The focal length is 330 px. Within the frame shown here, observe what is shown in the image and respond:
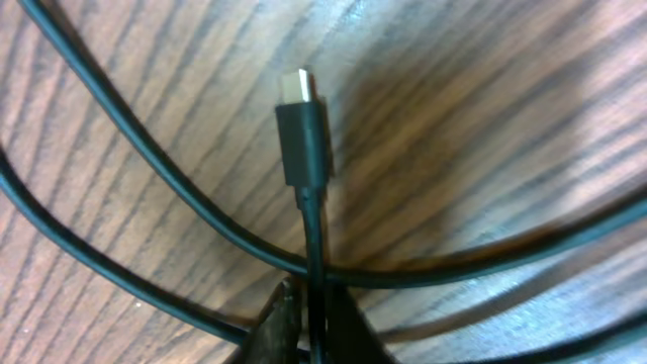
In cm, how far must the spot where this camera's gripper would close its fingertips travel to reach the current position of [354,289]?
1.1

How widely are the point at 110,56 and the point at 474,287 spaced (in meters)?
0.118

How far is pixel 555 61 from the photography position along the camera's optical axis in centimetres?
7.1

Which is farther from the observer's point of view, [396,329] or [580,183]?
[396,329]

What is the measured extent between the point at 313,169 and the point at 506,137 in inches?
1.83

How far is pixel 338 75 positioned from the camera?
8.0cm

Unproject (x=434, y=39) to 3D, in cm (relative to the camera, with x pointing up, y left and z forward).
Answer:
(3.2, -2.6, 7.4)

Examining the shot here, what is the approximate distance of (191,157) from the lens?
0.306 ft

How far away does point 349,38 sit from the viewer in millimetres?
77

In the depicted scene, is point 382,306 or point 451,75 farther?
point 382,306

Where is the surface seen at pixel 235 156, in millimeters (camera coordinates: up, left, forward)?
(7, 24, 91)

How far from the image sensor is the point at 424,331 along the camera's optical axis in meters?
0.096

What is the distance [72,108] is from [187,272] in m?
0.060

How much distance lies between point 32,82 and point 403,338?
0.134 m

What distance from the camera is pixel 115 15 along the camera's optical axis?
0.086 m

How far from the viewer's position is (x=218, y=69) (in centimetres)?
8.5

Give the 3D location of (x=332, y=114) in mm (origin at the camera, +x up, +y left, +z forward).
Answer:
(17, -3, 83)

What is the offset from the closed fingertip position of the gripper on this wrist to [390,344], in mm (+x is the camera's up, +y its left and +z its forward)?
(-15, -22, 5)

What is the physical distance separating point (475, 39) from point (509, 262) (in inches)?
2.19

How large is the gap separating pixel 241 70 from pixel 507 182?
0.237 feet

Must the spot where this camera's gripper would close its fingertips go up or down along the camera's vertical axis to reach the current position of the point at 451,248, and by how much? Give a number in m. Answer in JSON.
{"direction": "up", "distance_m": 0.017}

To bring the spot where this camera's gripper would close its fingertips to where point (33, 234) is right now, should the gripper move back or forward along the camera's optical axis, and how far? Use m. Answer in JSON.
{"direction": "forward", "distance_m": 0.018}

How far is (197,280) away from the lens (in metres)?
0.105

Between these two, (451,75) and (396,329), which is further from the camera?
(396,329)

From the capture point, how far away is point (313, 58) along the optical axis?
0.080 meters
